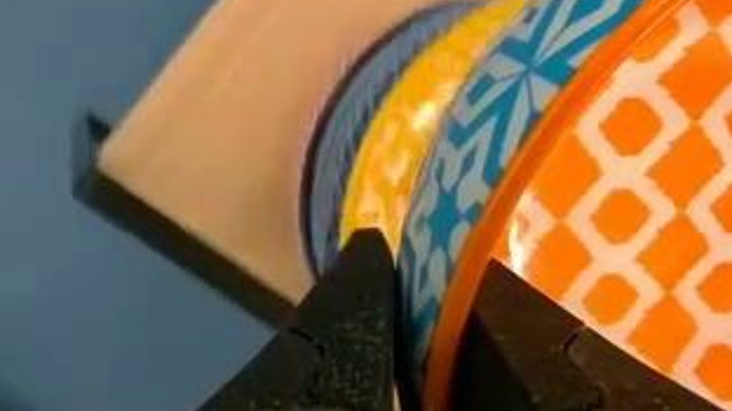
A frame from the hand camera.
depth margin the spot at x=24, y=259 over the spot at x=247, y=146: 4.8 inches
proximity winner the spot at x=261, y=290 vs the spot at x=120, y=306: The spot at x=261, y=290
distance from the spot at x=721, y=383 to the spot at x=289, y=69: 6.8 inches
depth at the spot at x=721, y=383: 5.5 inches
estimated depth of the spot at x=601, y=351: 2.8 inches
